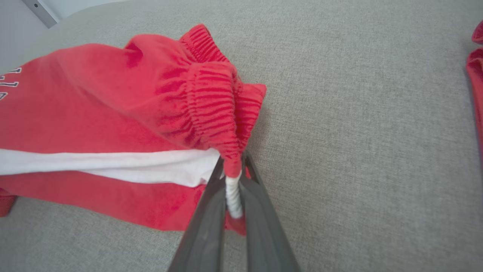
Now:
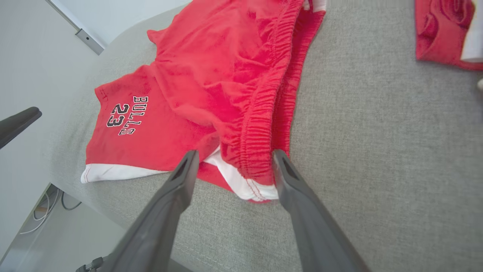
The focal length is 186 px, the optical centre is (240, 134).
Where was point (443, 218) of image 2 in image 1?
out of view
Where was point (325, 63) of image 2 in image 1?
[355, 184]
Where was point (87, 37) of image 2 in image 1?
[36, 4]
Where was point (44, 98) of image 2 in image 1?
out of view
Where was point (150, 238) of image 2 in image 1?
on the gripper
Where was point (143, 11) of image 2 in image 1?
out of view
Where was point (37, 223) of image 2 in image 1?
out of view
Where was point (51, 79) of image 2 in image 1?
out of view
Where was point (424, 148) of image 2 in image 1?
out of view
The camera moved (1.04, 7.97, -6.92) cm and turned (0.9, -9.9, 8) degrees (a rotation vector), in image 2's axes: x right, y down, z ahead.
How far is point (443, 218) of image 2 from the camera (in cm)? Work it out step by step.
Match in image 1: out of view, so can't triangulate
Estimated depth ≈ 9.5 cm
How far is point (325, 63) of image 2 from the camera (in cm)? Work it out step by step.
Match in image 1: (355, 184)
Lens distortion: small
With the camera's turn undone = (355, 184) rotated by (-0.9, 9.9, -8) degrees = (413, 173)
Disparity in y = 173 - 63 = 110 px
Pixels from centre = 173 - 134 = 39 px
Depth = (focal length * move down - pixels from centre * move ahead) / disparity = (186 * 7.97 - 39 * (-6.92)) / 110 = (1482.42 - (-269.88)) / 110 = 1752.3 / 110 = 15.9 cm
